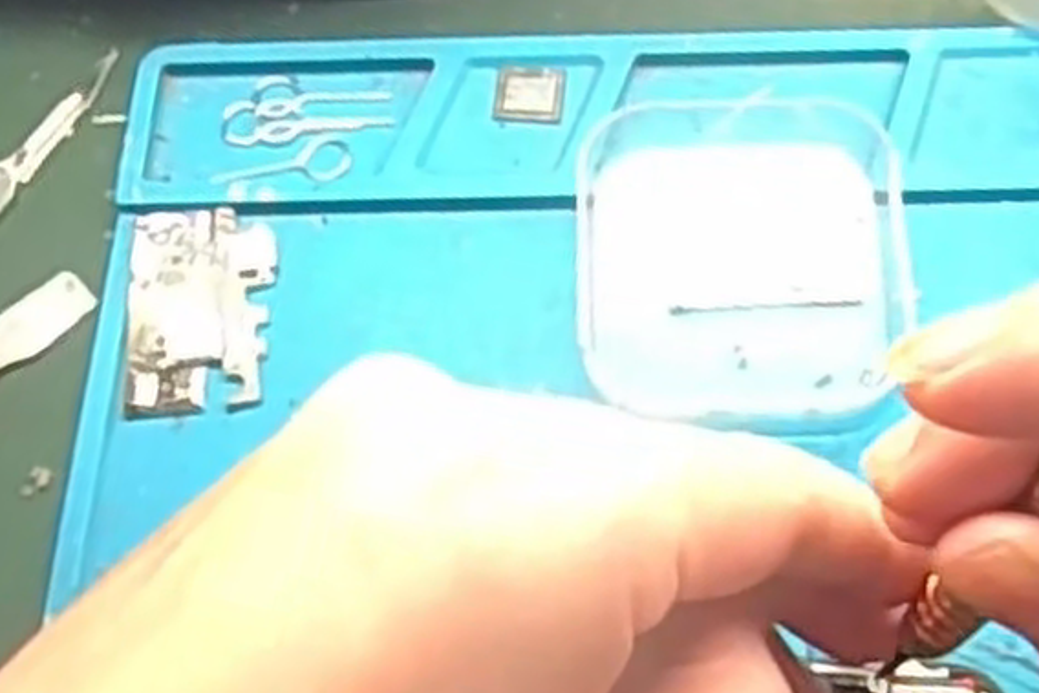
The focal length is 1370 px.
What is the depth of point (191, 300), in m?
0.275
